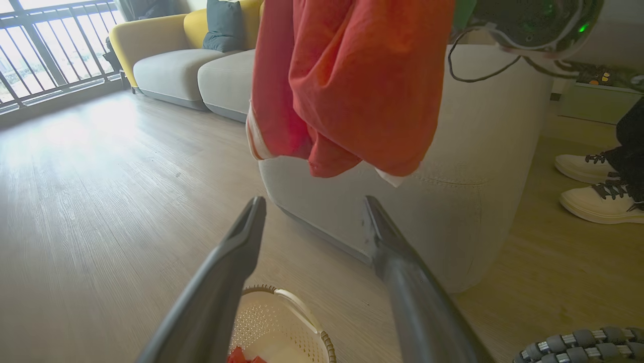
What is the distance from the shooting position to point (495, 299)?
0.552 metres

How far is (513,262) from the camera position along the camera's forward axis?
2.053 ft

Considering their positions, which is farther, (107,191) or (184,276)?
(107,191)

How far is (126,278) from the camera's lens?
25.72 inches

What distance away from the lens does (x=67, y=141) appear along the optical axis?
156.1cm

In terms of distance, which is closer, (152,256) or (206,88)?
(152,256)

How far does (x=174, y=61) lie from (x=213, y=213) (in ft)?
4.399

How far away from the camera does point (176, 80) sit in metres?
1.631

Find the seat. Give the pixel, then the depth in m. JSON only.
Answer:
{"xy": [483, 151], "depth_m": 0.396}

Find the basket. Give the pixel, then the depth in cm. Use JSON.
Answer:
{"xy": [282, 323], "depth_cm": 48.9}

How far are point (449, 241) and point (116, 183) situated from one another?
1293mm

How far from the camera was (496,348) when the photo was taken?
18.42 inches

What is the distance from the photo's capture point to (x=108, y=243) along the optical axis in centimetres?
76.5

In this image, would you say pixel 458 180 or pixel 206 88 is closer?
pixel 458 180

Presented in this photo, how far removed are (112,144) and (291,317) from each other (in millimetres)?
1593

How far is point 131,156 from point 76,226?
0.515 meters

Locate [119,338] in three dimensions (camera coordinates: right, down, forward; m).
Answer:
(-0.448, 0.367, 0.523)

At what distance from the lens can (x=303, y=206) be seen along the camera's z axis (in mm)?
622

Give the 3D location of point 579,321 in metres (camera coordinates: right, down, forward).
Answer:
(0.559, 0.318, 0.486)
